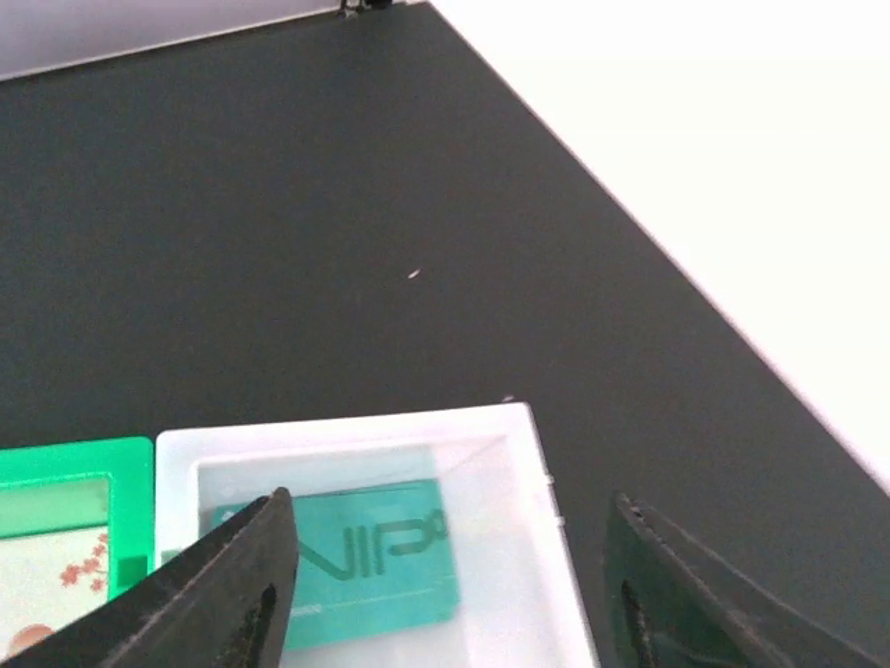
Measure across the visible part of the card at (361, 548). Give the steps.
Actual span ≈ 5.5 cm
Edges: (353, 491), (374, 634)
Span in pixels = √((374 − 353)² + (634 − 491)²) = 145 px
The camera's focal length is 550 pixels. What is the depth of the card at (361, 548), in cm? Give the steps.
Depth = focal length × actual span ÷ span in pixels = 550 × 5.5 ÷ 145 = 20.9 cm
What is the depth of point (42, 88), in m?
0.290
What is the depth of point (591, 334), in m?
0.340
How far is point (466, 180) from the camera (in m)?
0.366
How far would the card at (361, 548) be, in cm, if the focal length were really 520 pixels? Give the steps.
Depth = focal length × actual span ÷ span in pixels = 520 × 5.5 ÷ 145 = 19.7 cm
